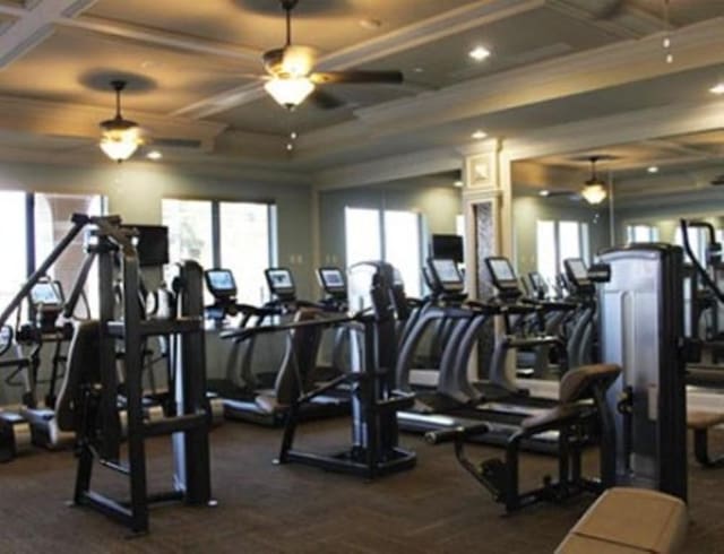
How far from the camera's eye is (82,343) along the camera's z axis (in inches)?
181

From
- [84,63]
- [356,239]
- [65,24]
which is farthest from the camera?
[356,239]

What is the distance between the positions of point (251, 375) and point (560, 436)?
17.3 ft

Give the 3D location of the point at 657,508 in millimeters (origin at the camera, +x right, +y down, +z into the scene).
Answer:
(434, 339, 1183)

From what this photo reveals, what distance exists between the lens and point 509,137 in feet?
27.3

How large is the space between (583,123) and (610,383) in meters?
4.08

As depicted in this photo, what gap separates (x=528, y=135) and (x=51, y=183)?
523 centimetres

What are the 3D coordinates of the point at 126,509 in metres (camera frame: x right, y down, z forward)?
(-1.28, 1.26, 4.38)

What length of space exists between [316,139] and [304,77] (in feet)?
14.2

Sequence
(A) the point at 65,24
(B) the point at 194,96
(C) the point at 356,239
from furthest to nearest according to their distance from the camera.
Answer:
(C) the point at 356,239 > (B) the point at 194,96 > (A) the point at 65,24

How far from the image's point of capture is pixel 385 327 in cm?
564

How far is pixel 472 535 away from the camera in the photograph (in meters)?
4.12

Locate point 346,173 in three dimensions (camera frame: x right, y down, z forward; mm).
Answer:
(-201, -1360, 10594)

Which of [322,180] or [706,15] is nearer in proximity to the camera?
[706,15]

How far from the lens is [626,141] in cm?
750

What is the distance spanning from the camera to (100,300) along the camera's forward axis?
4.66m

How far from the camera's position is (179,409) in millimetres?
4918

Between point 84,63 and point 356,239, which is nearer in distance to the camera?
point 84,63

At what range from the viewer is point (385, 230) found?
1064cm

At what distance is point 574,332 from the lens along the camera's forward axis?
7.96m

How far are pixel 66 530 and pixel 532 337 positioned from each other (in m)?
5.06

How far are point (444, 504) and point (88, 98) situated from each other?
5.30 metres
